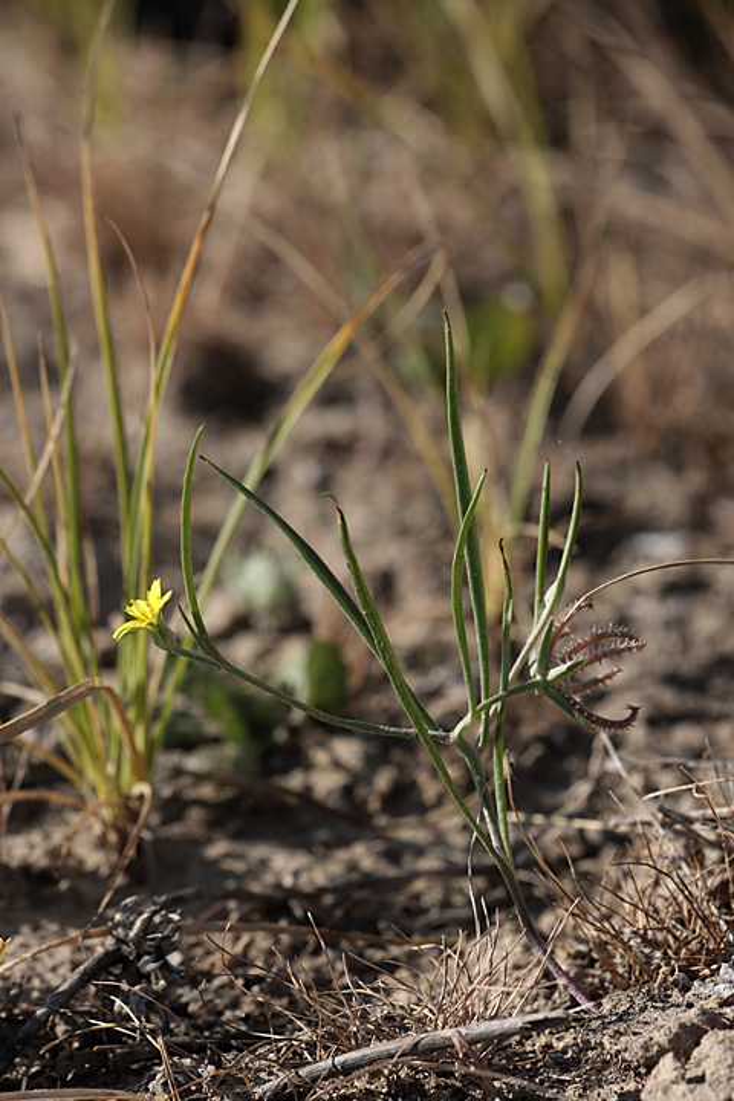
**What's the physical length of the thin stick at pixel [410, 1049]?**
6.0 cm.

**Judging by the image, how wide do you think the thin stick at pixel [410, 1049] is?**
0.3 cm.

